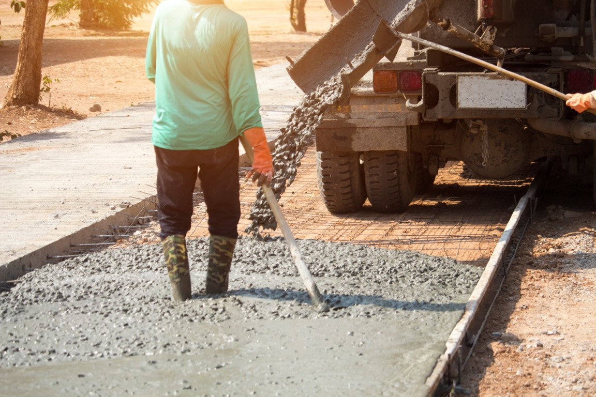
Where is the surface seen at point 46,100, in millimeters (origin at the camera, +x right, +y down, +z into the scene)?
(-4904, -1920, 31308)

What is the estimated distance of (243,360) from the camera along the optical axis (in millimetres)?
7108

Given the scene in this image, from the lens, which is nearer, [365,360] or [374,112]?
[365,360]

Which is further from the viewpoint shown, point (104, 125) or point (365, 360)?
point (104, 125)

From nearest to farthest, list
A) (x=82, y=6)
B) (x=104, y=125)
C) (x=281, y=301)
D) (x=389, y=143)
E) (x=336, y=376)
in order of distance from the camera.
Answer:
(x=336, y=376) → (x=281, y=301) → (x=389, y=143) → (x=104, y=125) → (x=82, y=6)

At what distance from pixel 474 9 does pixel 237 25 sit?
5.60 metres

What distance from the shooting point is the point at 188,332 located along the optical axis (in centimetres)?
773

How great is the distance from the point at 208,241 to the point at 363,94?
2.45 m

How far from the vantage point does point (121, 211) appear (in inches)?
532

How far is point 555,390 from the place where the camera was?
23.1ft

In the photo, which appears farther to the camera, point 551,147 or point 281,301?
point 551,147

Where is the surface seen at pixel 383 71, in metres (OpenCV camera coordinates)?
(0.68, -1.01, 12.79)

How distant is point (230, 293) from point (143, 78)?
30.4 m

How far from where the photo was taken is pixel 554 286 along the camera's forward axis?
32.5ft

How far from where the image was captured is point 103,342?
24.9 feet

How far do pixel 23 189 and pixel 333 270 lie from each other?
6.05m

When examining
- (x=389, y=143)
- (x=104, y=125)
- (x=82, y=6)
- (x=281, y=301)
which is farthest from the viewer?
(x=82, y=6)

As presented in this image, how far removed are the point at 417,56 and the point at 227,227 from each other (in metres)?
4.82

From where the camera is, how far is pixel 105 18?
59246 mm

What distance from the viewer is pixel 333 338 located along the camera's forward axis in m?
7.52

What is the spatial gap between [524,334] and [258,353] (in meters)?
1.73

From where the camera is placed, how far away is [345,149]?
13.2 meters

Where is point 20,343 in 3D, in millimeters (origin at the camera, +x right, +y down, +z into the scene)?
(-1341, 701, 7761)
